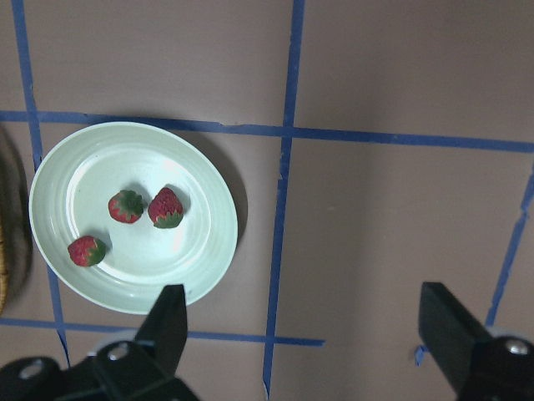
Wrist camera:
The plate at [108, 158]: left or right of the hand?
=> Pretty sure it's left.
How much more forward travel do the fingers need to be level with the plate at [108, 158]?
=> Close to 215 mm.
